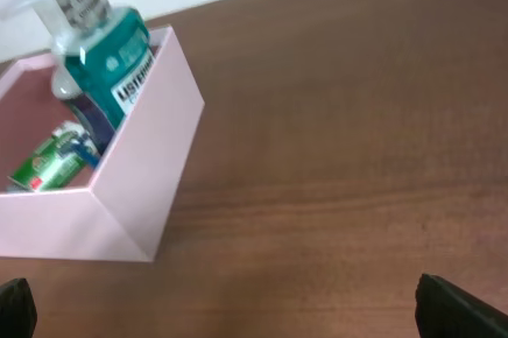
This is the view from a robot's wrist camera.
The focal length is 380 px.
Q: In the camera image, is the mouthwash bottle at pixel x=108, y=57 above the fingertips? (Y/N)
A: Y.
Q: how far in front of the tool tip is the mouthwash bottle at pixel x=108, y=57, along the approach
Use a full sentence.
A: Ignoring sideways offset, the mouthwash bottle at pixel x=108, y=57 is ahead of the fingertips along the gripper's pointing direction by 8.4 in.
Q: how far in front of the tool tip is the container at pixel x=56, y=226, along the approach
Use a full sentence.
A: Ignoring sideways offset, the container at pixel x=56, y=226 is ahead of the fingertips along the gripper's pointing direction by 6.2 in.
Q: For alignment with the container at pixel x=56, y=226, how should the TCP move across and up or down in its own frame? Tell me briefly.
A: The gripper should go 4.6 in left and 3.5 in down.
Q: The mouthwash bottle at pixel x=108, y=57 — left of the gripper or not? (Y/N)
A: Y
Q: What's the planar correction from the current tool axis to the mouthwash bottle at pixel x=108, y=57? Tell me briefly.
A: Go 3.2 in left and 1.0 in up.
